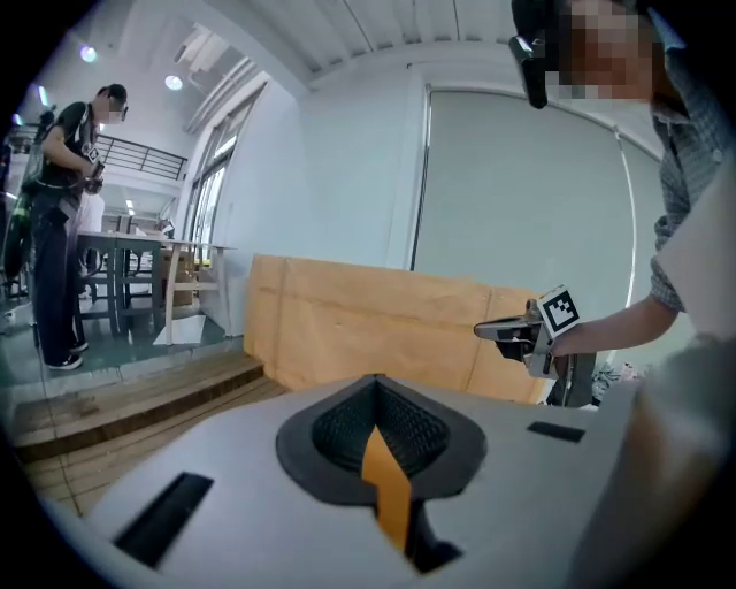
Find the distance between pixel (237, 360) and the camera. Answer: approximately 41.4 in
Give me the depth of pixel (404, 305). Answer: approximately 32.7 in
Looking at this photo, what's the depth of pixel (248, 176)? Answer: approximately 54.7 in
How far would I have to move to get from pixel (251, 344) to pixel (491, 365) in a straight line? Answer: approximately 62.5 in
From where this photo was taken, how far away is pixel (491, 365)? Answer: approximately 27.0 in
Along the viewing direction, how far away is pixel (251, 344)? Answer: approximately 46.4 in
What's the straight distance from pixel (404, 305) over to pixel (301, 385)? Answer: approximately 34.2 in
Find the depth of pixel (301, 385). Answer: approximately 40.9 in
